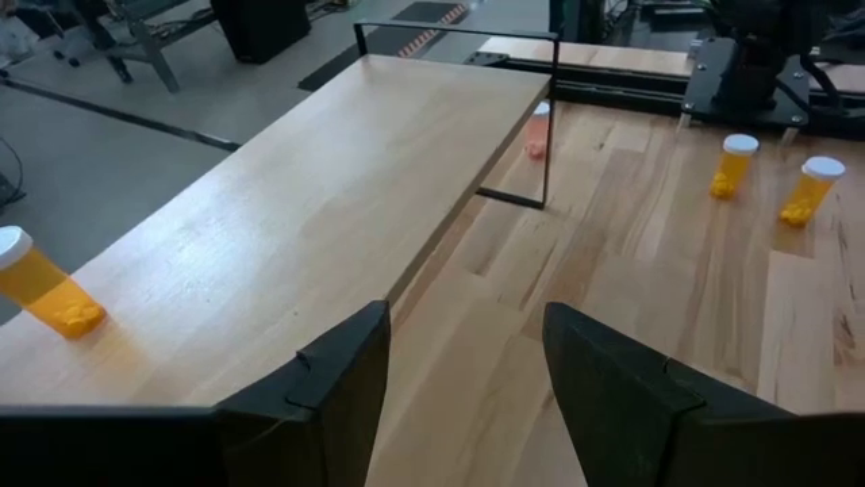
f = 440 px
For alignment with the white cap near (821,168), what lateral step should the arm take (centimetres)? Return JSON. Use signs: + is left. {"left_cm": -32.0}
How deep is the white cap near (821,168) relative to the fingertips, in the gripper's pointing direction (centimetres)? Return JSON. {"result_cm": 27.7}
